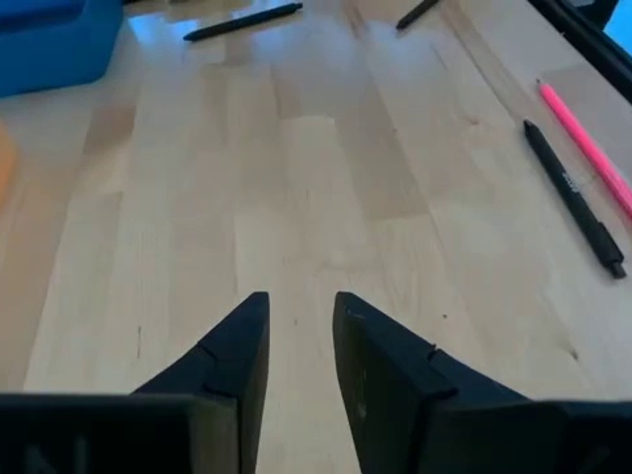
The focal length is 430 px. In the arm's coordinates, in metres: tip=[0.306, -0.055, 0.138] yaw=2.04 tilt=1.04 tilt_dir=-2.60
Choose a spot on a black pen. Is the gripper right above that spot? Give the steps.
Black pen: at (593, 228)
Where the gripper would land: (319, 456)
Error right in the image ≈ 0.188 m
Error up in the image ≈ 0.127 m
Image right, in the arm's axes = (cos(yaw), sin(yaw)) = (cos(2.04), sin(2.04)) = (-0.452, 0.892)
Image up, in the arm's axes = (-sin(yaw), cos(yaw)) = (-0.892, -0.452)
Move = error right × image right + error up × image up = 0.188 × (-0.452, 0.892) + 0.127 × (-0.892, -0.452) = (-0.198, 0.110) m
New position = tip + move = (0.306, -0.055) + (-0.198, 0.110) = (0.108, 0.055) m
Length of the move = √((-0.198)² + 0.110²) = 0.227 m
Lined up (within 0.02 m)? 0.227 ≥ 0.02, so no
